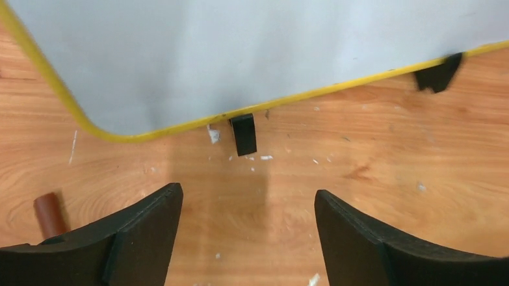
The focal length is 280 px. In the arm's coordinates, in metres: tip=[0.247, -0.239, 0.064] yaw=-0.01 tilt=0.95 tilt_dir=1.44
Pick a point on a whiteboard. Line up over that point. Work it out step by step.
Whiteboard: at (162, 63)
Going straight down, the gripper lands at: (235, 189)
Offset right in the picture ~ -0.044 m
Offset up in the picture ~ 0.060 m
Picture right, in the arm's axes = (cos(yaw), sin(yaw)) = (cos(-0.01), sin(-0.01)) = (1.000, -0.010)
Picture up, in the arm's axes = (-sin(yaw), cos(yaw)) = (0.010, 1.000)
Move = offset right * picture right + offset up * picture up = -0.044 * (1.000, -0.010) + 0.060 * (0.010, 1.000) = (-0.043, 0.060) m
New position = tip + move = (0.247, -0.239) + (-0.043, 0.060) = (0.204, -0.179) m
Length of the move = sqrt((-0.043)**2 + 0.060**2) = 0.074 m
Already lined up (within 0.02 m)? 0.074 >= 0.02, so no
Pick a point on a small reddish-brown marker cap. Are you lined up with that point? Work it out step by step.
Small reddish-brown marker cap: at (53, 225)
Going straight down, the gripper lands at: (235, 189)
Offset right in the picture ~ -0.117 m
Offset up in the picture ~ -0.024 m
Picture right, in the arm's axes = (cos(yaw), sin(yaw)) = (cos(-0.01), sin(-0.01)) = (1.000, -0.010)
Picture up, in the arm's axes = (-sin(yaw), cos(yaw)) = (0.010, 1.000)
Move = offset right * picture right + offset up * picture up = -0.117 * (1.000, -0.010) + (-0.024) * (0.010, 1.000) = (-0.117, -0.023) m
New position = tip + move = (0.247, -0.239) + (-0.117, -0.023) = (0.130, -0.262) m
Length of the move = sqrt((-0.117)**2 + (-0.023)**2) = 0.119 m
Lined up (within 0.02 m)? 0.119 >= 0.02, so no
